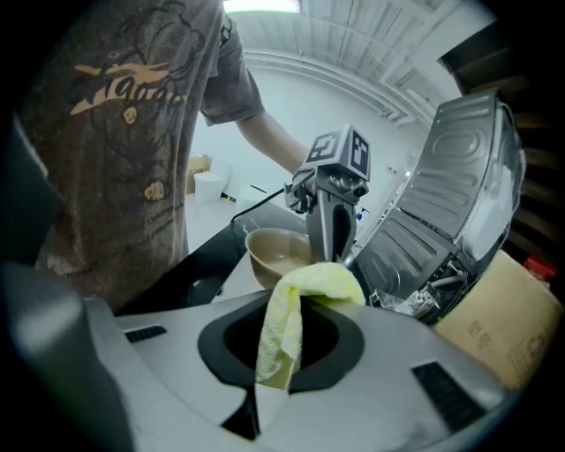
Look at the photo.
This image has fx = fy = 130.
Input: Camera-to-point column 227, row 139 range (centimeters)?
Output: 203.1 cm
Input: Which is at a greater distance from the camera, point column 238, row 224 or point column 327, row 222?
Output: Point column 238, row 224
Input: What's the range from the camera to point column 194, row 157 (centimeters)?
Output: 192.5 cm
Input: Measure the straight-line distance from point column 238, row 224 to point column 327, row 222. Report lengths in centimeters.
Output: 33.8 cm
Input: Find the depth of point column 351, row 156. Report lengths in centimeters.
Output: 14.7 cm
